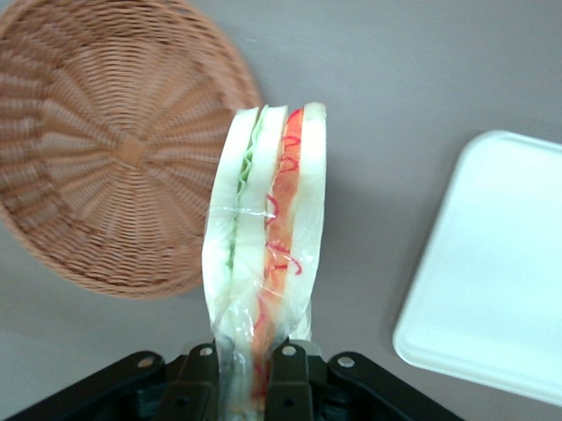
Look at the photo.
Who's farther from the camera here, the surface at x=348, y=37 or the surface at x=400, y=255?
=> the surface at x=400, y=255
